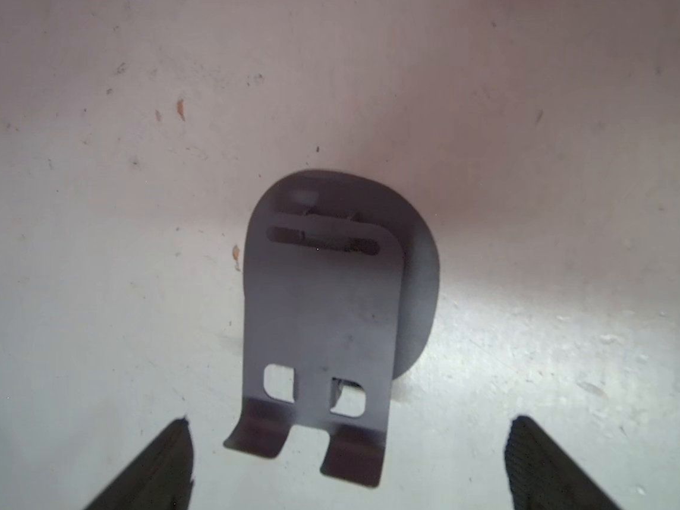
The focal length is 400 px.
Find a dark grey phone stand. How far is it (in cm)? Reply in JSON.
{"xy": [327, 315], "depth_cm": 14.8}
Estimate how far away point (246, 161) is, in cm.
17.0
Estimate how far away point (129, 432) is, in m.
0.217
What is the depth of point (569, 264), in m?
0.137
